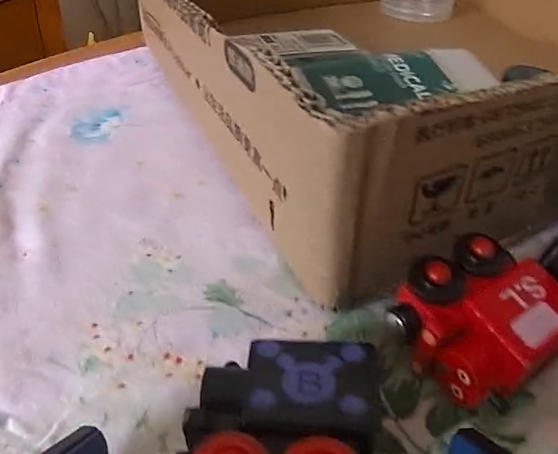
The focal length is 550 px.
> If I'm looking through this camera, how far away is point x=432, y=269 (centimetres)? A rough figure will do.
Approximately 16cm.
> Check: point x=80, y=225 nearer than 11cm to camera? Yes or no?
No.
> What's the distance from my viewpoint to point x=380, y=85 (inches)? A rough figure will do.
Close to 8in.
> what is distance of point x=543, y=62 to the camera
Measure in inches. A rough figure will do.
It's 13in away.
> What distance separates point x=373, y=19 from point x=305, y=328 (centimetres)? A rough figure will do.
I get 26cm.
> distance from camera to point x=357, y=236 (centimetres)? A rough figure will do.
16cm, roughly.
